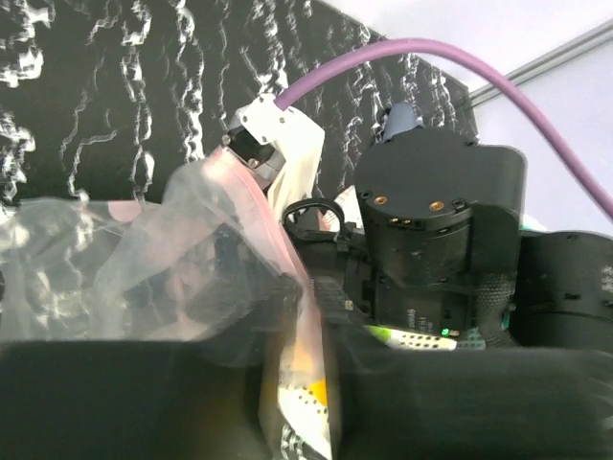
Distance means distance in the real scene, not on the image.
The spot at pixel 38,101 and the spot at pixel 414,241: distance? 34.8cm
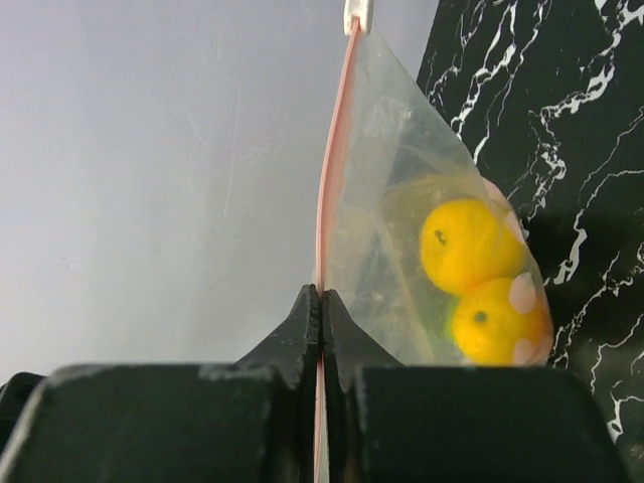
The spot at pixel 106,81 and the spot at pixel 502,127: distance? 43.9cm
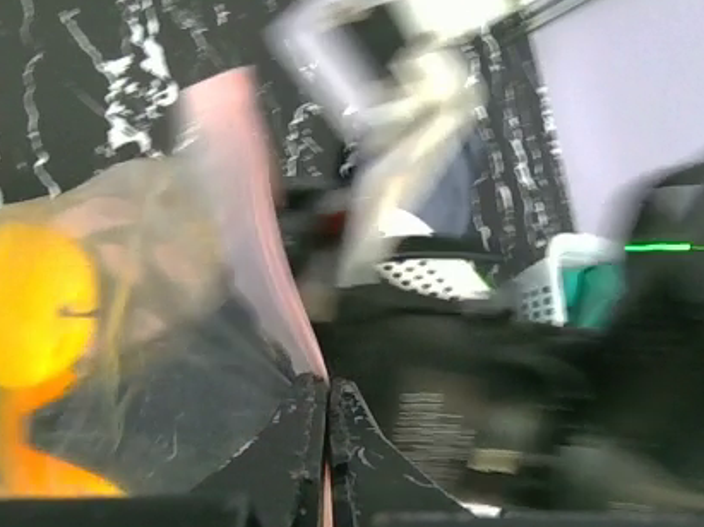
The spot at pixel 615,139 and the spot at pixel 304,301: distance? 83.1cm
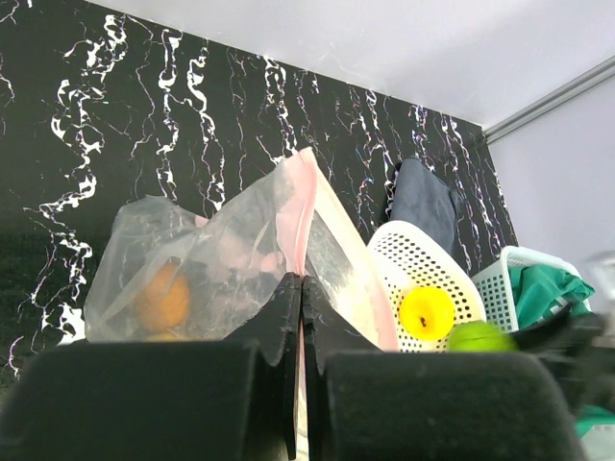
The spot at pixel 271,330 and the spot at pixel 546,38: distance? 81.8cm
